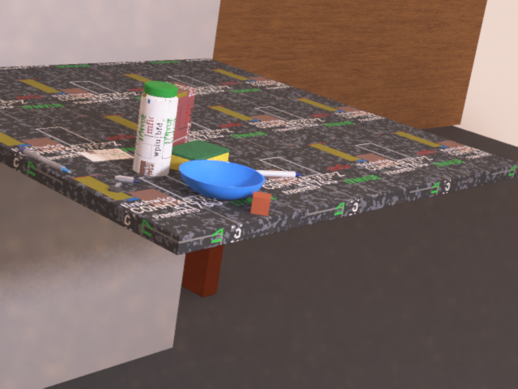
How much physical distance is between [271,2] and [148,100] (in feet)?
11.46

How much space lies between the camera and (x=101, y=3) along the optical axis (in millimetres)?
2443

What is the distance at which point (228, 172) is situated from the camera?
172.0 cm

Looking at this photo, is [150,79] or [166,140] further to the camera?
[150,79]

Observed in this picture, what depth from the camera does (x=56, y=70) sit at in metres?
2.35

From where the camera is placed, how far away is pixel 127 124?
6.533ft

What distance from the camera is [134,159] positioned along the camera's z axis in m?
1.69

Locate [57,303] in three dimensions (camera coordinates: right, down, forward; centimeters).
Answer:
(-52.2, 28.3, 265.0)

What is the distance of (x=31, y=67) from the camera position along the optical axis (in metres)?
2.33

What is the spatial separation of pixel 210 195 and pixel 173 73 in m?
0.95

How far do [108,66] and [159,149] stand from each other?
2.810 ft

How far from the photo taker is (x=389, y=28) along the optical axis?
5.77 metres

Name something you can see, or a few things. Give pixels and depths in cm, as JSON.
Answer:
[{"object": "jar", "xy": [155, 130], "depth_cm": 165.8}, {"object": "bowl", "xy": [221, 177], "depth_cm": 171.5}]

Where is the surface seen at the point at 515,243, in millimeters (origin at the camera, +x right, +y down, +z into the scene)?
(1124, 214, 4466)

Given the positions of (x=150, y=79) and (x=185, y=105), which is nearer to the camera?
(x=185, y=105)

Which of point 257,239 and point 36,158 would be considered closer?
point 36,158

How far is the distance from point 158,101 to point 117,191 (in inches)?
6.44

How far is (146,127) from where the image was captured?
1.66 m
